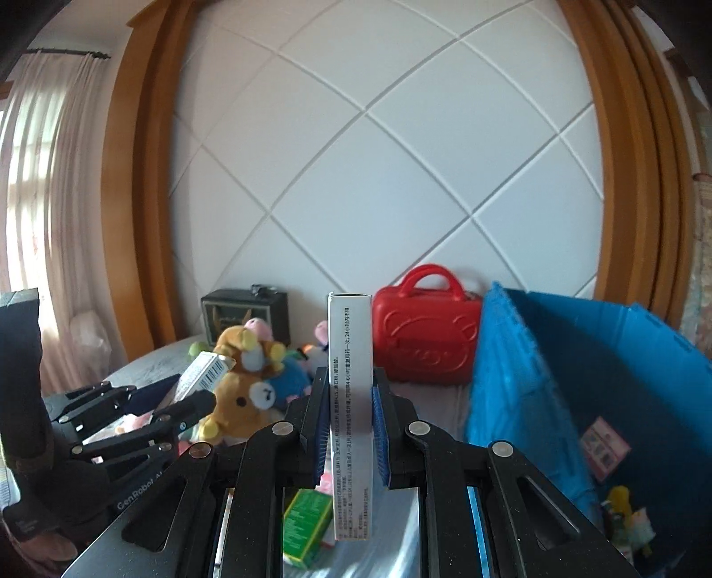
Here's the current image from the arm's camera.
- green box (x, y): (307,520)
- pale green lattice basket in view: No
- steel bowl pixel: Not in view
